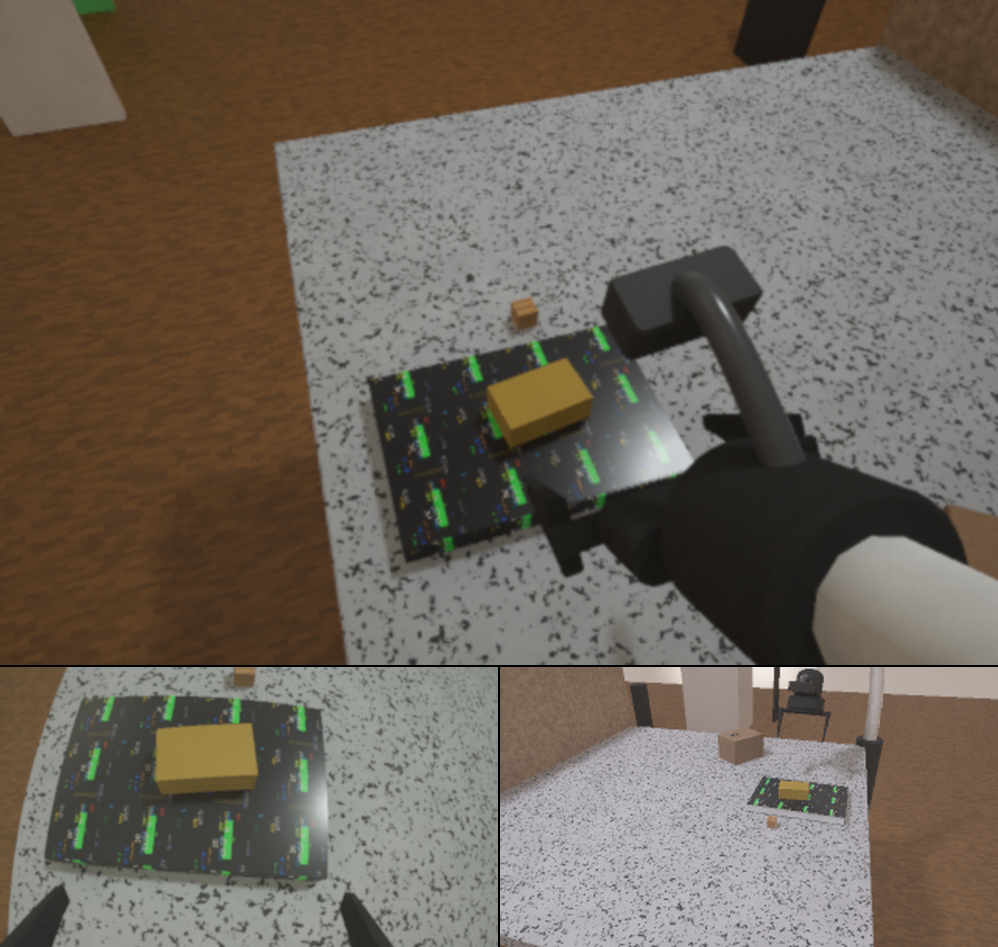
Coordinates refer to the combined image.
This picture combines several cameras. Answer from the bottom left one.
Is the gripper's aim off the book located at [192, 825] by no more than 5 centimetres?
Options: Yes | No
Yes

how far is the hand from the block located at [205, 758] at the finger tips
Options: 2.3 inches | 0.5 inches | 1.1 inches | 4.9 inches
4.9 inches

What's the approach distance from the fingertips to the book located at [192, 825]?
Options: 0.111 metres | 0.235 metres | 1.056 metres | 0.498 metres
0.111 metres

